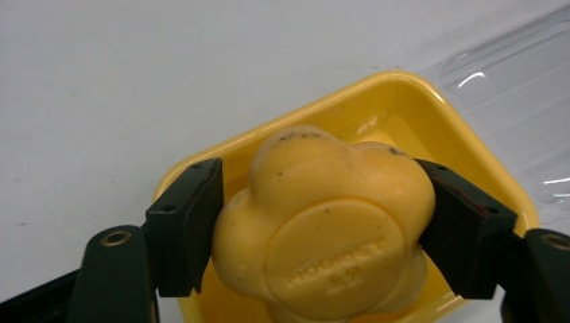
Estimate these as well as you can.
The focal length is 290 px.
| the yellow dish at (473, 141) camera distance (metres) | 0.117 |
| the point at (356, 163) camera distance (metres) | 0.071 |
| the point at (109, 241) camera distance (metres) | 0.065 |
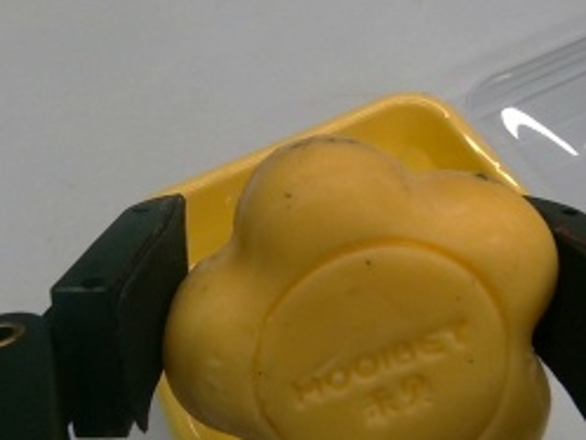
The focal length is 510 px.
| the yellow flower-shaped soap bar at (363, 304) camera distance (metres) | 0.070 |
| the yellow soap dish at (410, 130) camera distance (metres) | 0.193 |
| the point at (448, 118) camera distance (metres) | 0.182 |
